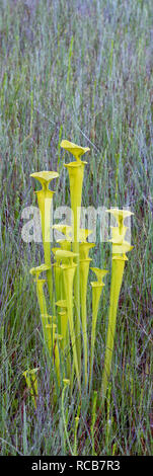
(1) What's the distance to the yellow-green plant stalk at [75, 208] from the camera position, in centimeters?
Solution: 171.5 centimeters.
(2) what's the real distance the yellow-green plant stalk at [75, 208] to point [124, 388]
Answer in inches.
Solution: 20.3 inches.
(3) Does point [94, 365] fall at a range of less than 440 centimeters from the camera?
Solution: Yes.
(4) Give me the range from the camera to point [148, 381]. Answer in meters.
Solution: 1.810 meters.
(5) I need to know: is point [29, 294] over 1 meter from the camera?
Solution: Yes.
